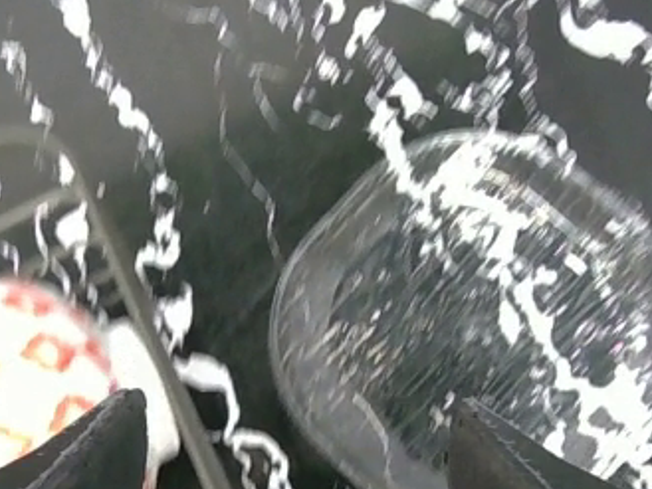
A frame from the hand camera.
The camera sees the surface at (x=76, y=62) at a depth of 36.6cm.
From where the picture was taken, the surface at (x=302, y=256) is about 32.9cm away.
Measured in 3D, the distance from the surface at (x=183, y=218) to the surface at (x=615, y=295) is 18.3cm.
The surface at (x=603, y=103) appears at a camera distance of 33.1cm.
The distance separating the surface at (x=165, y=163) and the surface at (x=76, y=62) is roughly 6.9cm.
The camera is separated from the surface at (x=615, y=295) by 31.1cm.
